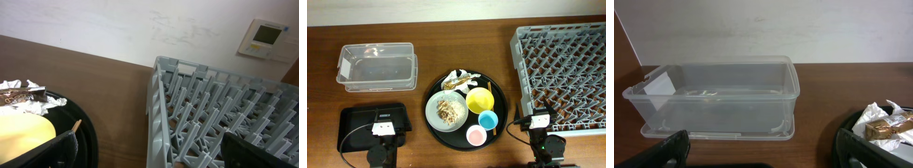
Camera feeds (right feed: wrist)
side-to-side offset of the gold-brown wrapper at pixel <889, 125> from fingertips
About 22.8 centimetres to the right, I think.
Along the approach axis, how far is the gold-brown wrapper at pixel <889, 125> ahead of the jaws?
14.1 centimetres in the pointing direction.
